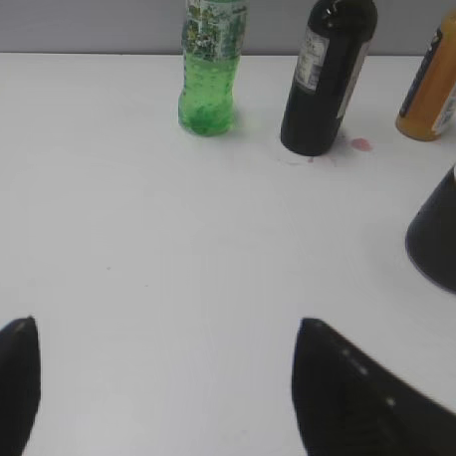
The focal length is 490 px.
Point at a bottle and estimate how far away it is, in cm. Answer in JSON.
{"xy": [341, 27], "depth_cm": 43.7}
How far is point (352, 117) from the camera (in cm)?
58.0
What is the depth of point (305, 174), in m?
0.511
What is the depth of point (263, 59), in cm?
67.2
